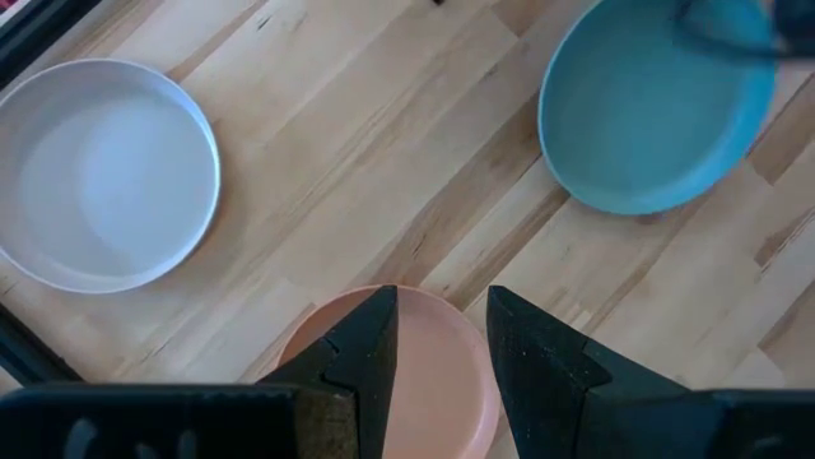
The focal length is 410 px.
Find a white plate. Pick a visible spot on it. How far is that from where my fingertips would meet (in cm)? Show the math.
Where the fingertips would meet: pixel (448, 305), depth ≈ 11.0 cm
White plate: pixel (111, 171), depth ≈ 34.1 cm
Ahead = object depth − fingertip depth = 34.1 − 11.0 = 23.1 cm
Right of the fingertips ≈ -25.9 cm
Down from the fingertips ≈ -7.0 cm
Straight-line distance = √(ahead² + right² + down²) = √(23.1² + (-25.9)² + (-7.0)²) = 35.4 cm
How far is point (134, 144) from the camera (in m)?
0.343
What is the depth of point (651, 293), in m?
0.372
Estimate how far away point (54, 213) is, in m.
0.336
